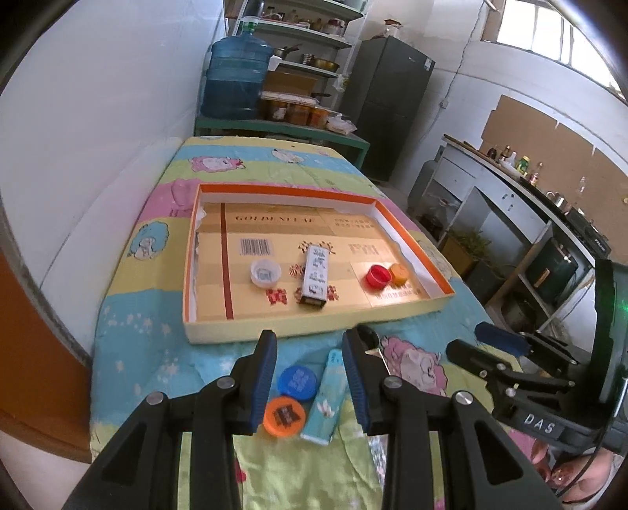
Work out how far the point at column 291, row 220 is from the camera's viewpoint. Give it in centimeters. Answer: 33.4 centimeters
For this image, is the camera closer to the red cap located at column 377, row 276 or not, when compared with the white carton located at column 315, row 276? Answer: no
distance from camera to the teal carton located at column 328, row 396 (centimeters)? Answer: 16.6 centimeters
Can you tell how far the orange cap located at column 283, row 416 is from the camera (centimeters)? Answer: 14.4 centimeters
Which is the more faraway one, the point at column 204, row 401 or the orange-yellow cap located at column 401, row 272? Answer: the orange-yellow cap located at column 401, row 272
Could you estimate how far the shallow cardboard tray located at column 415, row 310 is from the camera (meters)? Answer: 0.253 meters
